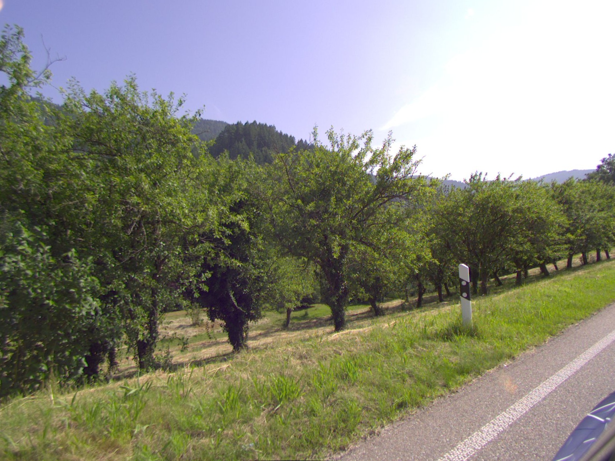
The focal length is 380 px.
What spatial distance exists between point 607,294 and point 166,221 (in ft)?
32.4

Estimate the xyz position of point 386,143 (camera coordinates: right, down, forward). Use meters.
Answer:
(1.88, -1.99, 9.16)

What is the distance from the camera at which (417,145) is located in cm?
969

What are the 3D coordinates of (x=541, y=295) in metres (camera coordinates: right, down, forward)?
(5.21, 1.39, 8.75)

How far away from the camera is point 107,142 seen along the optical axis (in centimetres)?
727

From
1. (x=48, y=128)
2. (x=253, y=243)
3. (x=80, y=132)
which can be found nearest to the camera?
(x=48, y=128)

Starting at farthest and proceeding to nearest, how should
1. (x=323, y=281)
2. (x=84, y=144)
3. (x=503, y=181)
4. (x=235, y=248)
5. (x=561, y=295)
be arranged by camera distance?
(x=503, y=181), (x=235, y=248), (x=323, y=281), (x=561, y=295), (x=84, y=144)

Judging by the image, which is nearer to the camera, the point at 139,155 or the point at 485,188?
the point at 139,155

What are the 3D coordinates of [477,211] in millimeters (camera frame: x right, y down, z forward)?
(7595, -804, 17365)

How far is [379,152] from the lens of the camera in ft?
30.8

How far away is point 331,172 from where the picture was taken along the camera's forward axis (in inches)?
406

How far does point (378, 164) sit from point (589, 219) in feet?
62.1

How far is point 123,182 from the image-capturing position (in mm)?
6099

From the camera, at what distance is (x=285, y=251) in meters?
10.2

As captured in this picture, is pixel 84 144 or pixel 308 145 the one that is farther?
pixel 308 145

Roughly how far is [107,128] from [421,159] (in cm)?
718

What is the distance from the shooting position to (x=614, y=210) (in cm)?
2294

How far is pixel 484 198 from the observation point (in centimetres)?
1559

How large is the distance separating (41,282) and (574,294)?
10.4 meters

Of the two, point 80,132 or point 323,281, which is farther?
point 323,281

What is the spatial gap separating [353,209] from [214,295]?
21.8 feet

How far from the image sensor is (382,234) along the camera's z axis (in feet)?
33.1

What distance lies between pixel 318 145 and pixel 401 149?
208 cm
